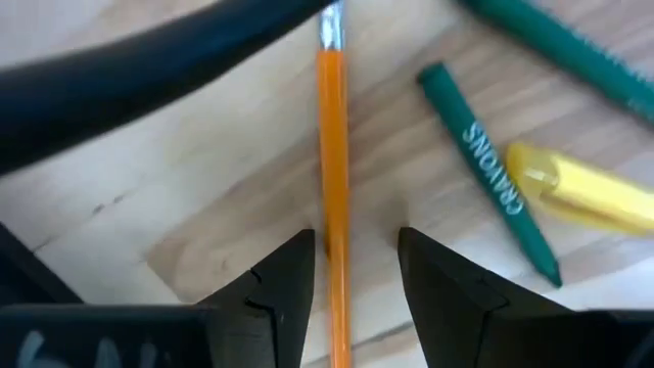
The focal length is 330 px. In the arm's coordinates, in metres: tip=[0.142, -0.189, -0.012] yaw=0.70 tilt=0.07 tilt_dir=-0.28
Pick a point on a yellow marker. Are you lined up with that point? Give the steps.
Yellow marker: at (582, 184)
Going straight down, the gripper lands at: (359, 243)
Gap right in the picture ≈ 0.062 m
Gap up in the picture ≈ 0.025 m
Picture right, in the arm's axes = (cos(yaw), sin(yaw)) = (cos(0.70), sin(0.70)) = (0.765, 0.644)
Picture up, in the arm's axes = (-sin(yaw), cos(yaw)) = (-0.644, 0.765)
Move = gap right × picture right + gap up × picture up = 0.062 × (0.765, 0.644) + 0.025 × (-0.644, 0.765) = (0.031, 0.059) m
New position = tip + move = (0.142, -0.189) + (0.031, 0.059) = (0.173, -0.130) m
Length of the move = √(0.031² + 0.059²) = 0.067 m
Lined up (within 0.02 m)? 0.067 ≥ 0.02, so no
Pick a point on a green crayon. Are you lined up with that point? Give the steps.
Green crayon: at (491, 194)
Going straight down, the gripper lands at: (359, 243)
Gap right in the picture ≈ 0.039 m
Gap up in the picture ≈ 0.020 m
Picture right, in the arm's axes = (cos(yaw), sin(yaw)) = (cos(0.70), sin(0.70)) = (0.765, 0.644)
Picture up, in the arm's axes = (-sin(yaw), cos(yaw)) = (-0.644, 0.765)
Move = gap right × picture right + gap up × picture up = 0.039 × (0.765, 0.644) + 0.020 × (-0.644, 0.765) = (0.017, 0.040) m
New position = tip + move = (0.142, -0.189) + (0.017, 0.040) = (0.159, -0.149) m
Length of the move = √(0.017² + 0.040²) = 0.043 m
Lined up (within 0.02 m)? 0.043 ≥ 0.02, so no
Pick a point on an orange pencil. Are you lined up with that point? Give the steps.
Orange pencil: at (332, 184)
Going straight down, the gripper lands at: (359, 243)
Gap right in the picture ≈ -0.009 m
Gap up in the picture ≈ 0.023 m
Picture right, in the arm's axes = (cos(yaw), sin(yaw)) = (cos(0.70), sin(0.70)) = (0.765, 0.644)
Picture up, in the arm's axes = (-sin(yaw), cos(yaw)) = (-0.644, 0.765)
Move = gap right × picture right + gap up × picture up = -0.009 × (0.765, 0.644) + 0.023 × (-0.644, 0.765) = (-0.022, 0.012) m
New position = tip + move = (0.142, -0.189) + (-0.022, 0.012) = (0.120, -0.177) m
Length of the move = √((-0.022)² + 0.012²) = 0.025 m
Lined up (within 0.02 m)? 0.025 ≥ 0.02, so no
